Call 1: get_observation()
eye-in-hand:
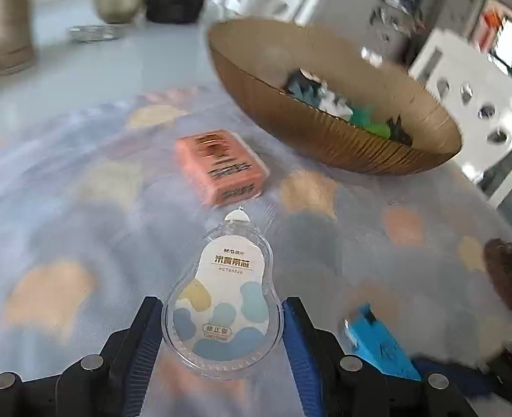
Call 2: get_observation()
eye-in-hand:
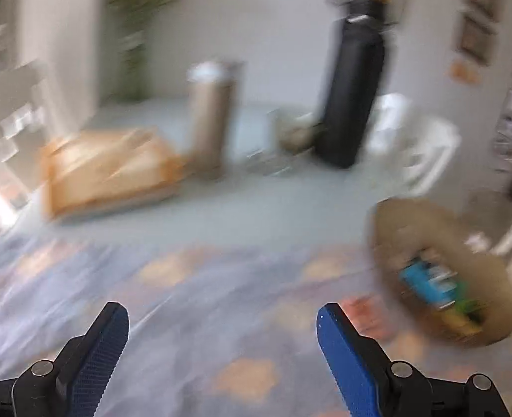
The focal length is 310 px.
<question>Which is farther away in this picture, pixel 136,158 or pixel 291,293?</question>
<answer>pixel 136,158</answer>
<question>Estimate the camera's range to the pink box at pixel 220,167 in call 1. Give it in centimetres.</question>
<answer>20.0</answer>
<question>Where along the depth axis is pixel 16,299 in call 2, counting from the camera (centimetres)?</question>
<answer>23.2</answer>
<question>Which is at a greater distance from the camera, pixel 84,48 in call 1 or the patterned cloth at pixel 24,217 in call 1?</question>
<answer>pixel 84,48 in call 1</answer>
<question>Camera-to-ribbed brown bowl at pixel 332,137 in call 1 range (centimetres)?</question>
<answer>19.3</answer>
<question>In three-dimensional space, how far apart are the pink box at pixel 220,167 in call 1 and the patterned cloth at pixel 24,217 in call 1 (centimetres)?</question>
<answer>13.5</answer>
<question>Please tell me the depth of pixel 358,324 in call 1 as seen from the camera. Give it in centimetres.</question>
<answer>15.9</answer>
